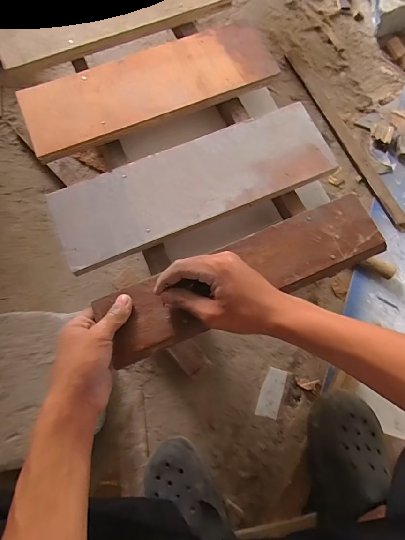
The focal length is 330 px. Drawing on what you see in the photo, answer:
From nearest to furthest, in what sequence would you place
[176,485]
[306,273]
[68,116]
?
[306,273] < [68,116] < [176,485]

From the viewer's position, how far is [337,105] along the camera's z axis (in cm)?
74.8

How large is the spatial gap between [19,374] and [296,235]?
1.578ft

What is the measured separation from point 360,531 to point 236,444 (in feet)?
0.846

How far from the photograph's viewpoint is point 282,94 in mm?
755

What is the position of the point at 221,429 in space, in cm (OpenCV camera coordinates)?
(3.3, 28.4, 58.0)

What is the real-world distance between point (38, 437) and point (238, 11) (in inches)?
37.55

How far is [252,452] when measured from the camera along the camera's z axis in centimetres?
57.4

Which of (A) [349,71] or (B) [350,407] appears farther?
(A) [349,71]

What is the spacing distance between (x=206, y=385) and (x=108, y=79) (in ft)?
1.684

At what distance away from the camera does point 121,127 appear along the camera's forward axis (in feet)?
1.450

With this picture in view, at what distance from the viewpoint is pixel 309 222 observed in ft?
1.325

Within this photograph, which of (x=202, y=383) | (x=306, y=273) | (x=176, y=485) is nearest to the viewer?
(x=306, y=273)

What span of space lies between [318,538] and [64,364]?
1.077ft

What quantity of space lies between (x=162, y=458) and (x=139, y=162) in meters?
0.455

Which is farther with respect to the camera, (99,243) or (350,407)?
(350,407)

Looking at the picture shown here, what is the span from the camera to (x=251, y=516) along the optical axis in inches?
21.88

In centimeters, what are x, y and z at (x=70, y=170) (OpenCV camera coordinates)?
(-27.8, -20.9, 68.9)

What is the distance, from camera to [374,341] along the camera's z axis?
281 mm

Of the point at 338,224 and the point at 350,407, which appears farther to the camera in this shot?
the point at 350,407

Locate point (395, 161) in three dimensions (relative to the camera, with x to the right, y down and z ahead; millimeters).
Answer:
(421, -238, 711)

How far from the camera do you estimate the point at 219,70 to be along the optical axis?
460 mm

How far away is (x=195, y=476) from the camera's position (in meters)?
0.506
